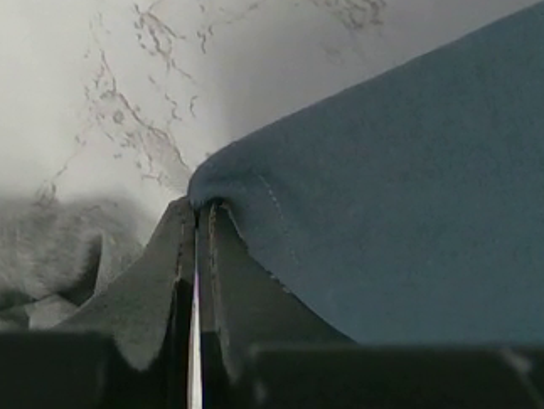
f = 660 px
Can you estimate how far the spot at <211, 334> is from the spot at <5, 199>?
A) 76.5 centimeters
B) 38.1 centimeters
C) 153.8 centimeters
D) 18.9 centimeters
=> D
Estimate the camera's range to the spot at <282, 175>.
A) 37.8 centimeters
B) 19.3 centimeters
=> B
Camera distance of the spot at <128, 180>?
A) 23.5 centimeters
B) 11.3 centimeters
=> A
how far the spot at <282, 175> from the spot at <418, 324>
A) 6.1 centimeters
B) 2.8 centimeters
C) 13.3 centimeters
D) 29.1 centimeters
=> A
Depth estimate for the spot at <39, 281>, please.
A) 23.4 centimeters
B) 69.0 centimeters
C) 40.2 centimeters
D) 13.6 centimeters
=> A
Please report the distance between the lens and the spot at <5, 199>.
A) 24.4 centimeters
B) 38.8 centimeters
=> A
